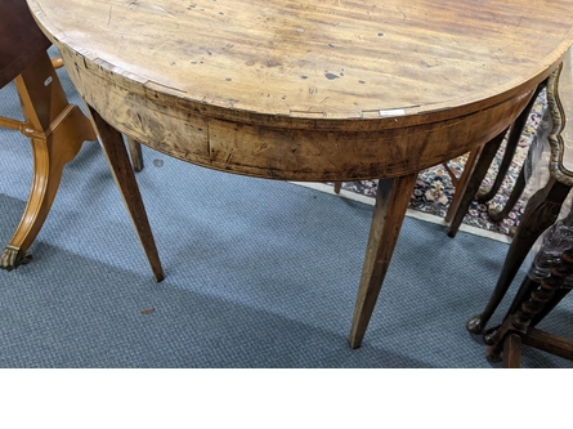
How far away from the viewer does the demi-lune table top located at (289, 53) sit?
Approx. 109.7 centimeters
